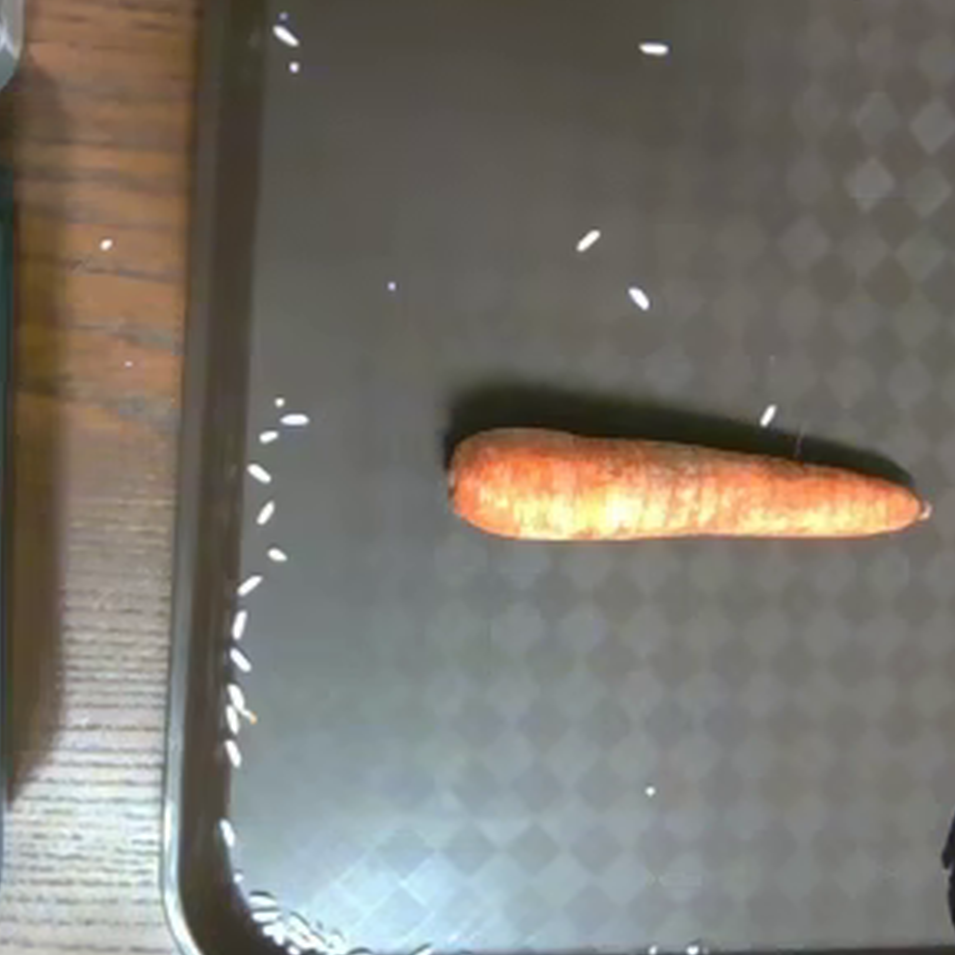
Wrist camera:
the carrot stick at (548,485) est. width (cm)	2.3
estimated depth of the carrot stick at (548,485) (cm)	26.2
